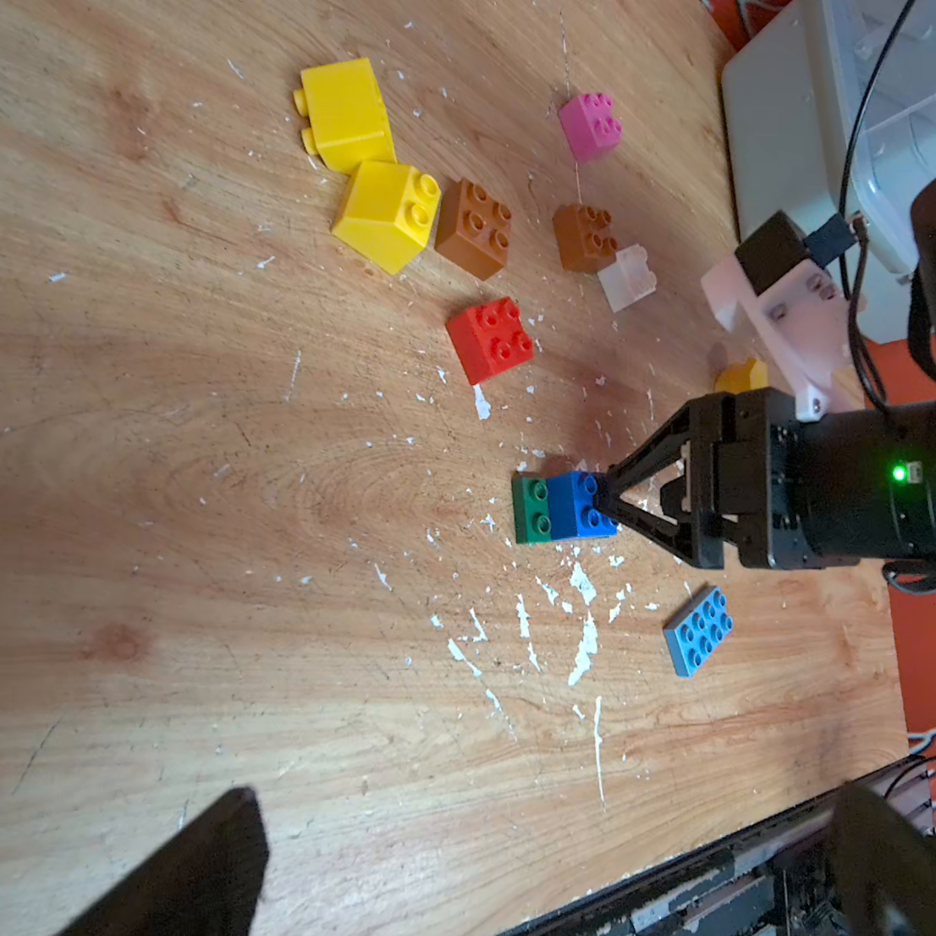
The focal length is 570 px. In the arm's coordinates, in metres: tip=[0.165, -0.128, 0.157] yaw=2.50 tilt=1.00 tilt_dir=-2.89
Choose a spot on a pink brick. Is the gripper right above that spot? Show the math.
Pink brick: pixel (592, 129)
Spot straight below the gripper: (249, 726)
Offset right in the picture ~ 0.164 m
Offset up in the picture ~ 0.328 m
Picture right, in the arm's axes = (cos(yaw), sin(yaw)) = (cos(2.50), sin(2.50)) = (-0.801, 0.598)
Picture up, in the arm's axes = (-sin(yaw), cos(yaw)) = (-0.598, -0.801)
Move = offset right * picture right + offset up * picture up = 0.164 * (-0.801, 0.598) + 0.328 * (-0.598, -0.801) = (-0.328, -0.165) m
Goal = tip + move = (0.165, -0.128) + (-0.328, -0.165) = (-0.163, -0.293) m
Length of the move = sqrt((-0.328)**2 + (-0.165)**2) = 0.367 m
Lined up (within 0.02 m)? 0.367 >= 0.02, so no
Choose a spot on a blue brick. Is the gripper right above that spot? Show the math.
Blue brick: pixel (699, 629)
Spot straight below the gripper: (249, 726)
Offset right in the picture ~ 0.273 m
Offset up in the picture ~ 0.034 m
Picture right, in the arm's axes = (cos(yaw), sin(yaw)) = (cos(2.50), sin(2.50)) = (-0.801, 0.598)
Picture up, in the arm's axes = (-sin(yaw), cos(yaw)) = (-0.598, -0.801)
Move = offset right * picture right + offset up * picture up = 0.273 * (-0.801, 0.598) + 0.034 * (-0.598, -0.801) = (-0.239, 0.136) m
Goal = tip + move = (0.165, -0.128) + (-0.239, 0.136) = (-0.074, 0.008) m
Length of the move = sqrt((-0.239)**2 + 0.136**2) = 0.275 m
Lined up (within 0.02 m)? 0.275 >= 0.02, so no
